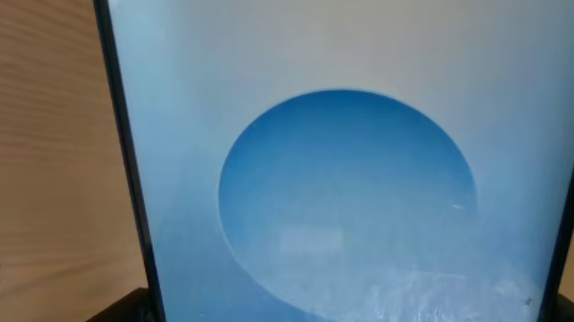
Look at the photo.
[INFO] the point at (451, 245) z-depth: 3.0 in
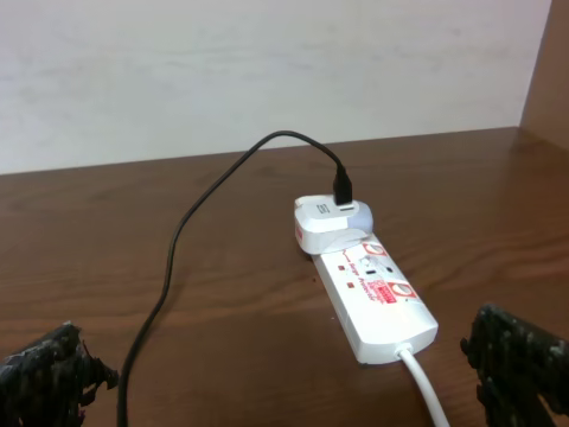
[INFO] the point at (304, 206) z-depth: 14.2 in
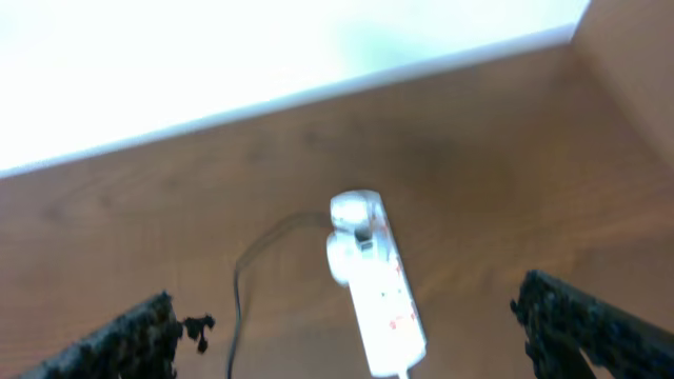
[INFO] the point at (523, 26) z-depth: 20.9 in
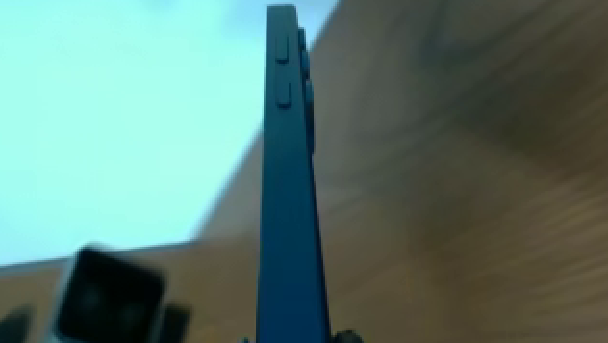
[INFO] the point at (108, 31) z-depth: 18.6 in
